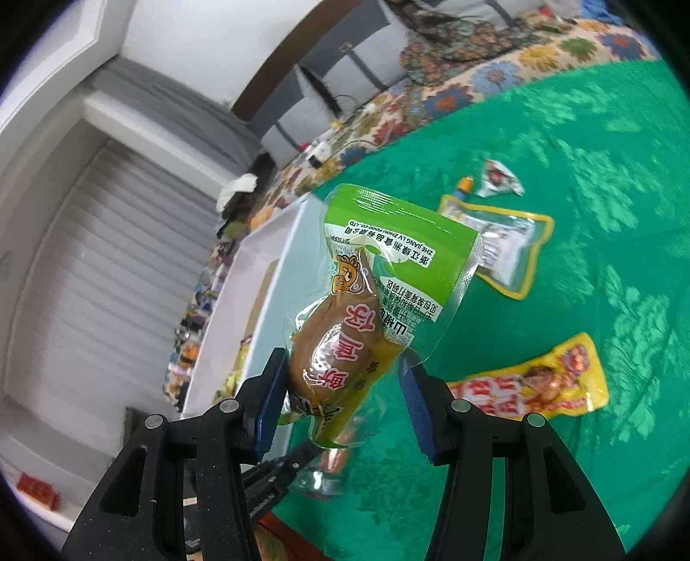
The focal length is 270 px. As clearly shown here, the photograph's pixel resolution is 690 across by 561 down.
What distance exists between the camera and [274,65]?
111.6 centimetres

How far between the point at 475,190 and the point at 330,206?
272 millimetres

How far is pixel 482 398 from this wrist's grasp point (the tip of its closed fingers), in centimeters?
12.9

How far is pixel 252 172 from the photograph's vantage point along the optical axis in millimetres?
1663

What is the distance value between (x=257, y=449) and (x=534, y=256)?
258 millimetres

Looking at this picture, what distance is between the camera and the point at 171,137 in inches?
56.31

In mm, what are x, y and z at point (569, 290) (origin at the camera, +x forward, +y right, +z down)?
(166, 195, 5)

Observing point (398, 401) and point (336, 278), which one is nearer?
point (336, 278)

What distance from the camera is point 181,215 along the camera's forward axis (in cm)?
272.6

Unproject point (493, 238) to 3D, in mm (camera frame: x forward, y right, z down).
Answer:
(227, 148, -46)

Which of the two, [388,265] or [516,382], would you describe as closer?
[388,265]

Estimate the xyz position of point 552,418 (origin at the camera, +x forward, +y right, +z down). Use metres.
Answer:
(0.132, 0.157, 0.099)

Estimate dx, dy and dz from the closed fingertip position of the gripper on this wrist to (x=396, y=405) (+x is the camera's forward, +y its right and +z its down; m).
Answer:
(0.122, 0.055, 0.087)

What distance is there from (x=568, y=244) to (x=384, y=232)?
213 mm

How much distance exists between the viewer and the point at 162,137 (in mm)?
1384

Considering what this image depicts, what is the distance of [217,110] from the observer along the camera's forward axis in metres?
1.507

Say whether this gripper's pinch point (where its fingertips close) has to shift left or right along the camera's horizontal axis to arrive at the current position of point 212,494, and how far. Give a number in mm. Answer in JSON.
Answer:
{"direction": "left", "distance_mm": 30}

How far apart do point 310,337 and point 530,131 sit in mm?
386

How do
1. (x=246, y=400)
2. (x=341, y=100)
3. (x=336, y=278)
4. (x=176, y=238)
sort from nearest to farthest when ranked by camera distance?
(x=246, y=400) → (x=336, y=278) → (x=341, y=100) → (x=176, y=238)

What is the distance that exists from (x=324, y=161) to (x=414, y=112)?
0.461 metres

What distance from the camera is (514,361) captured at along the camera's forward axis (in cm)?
18.3

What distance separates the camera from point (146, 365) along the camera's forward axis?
226.7cm

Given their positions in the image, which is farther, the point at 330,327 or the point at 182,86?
the point at 182,86

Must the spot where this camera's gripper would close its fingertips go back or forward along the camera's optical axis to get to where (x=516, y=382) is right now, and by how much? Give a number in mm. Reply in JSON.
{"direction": "forward", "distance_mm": 31}

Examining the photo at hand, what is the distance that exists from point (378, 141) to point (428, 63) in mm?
407

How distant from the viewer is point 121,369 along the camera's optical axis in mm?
2034

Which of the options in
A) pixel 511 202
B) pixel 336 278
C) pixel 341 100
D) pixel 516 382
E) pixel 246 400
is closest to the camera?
pixel 246 400
